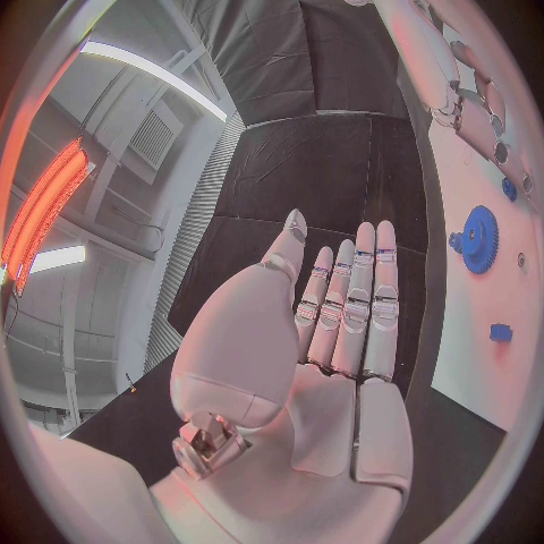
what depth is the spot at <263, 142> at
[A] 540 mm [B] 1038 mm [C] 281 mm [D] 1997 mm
B
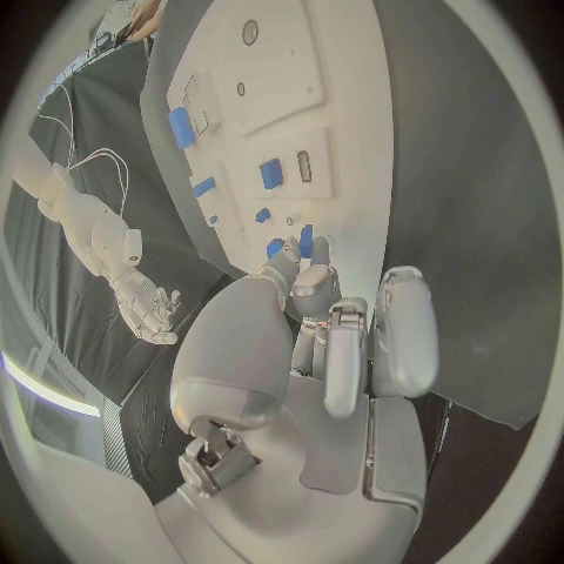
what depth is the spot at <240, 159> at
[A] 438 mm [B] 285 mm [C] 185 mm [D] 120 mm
C
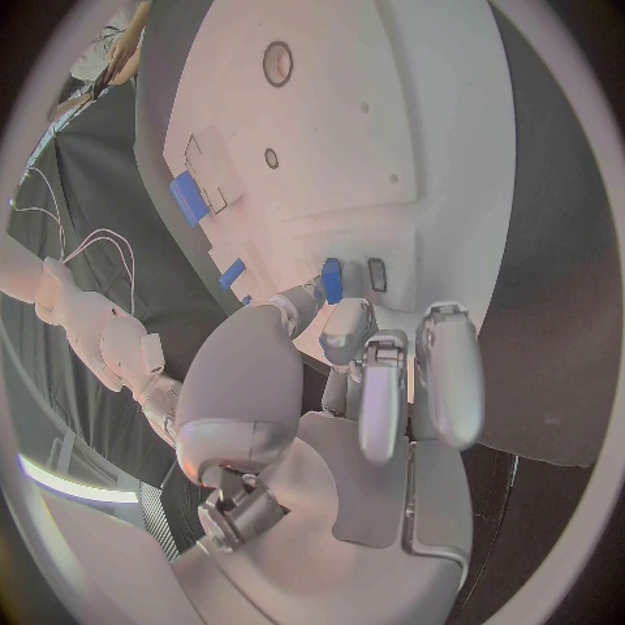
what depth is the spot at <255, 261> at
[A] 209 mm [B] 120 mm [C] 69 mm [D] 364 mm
A
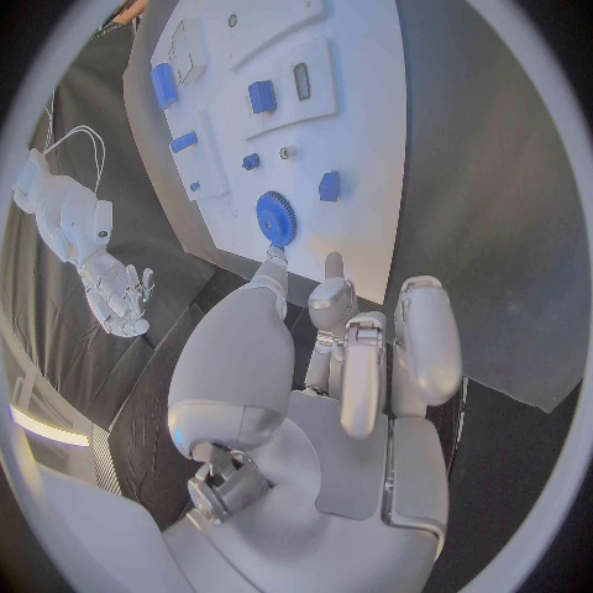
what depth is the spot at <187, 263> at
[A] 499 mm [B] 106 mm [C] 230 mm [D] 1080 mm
D
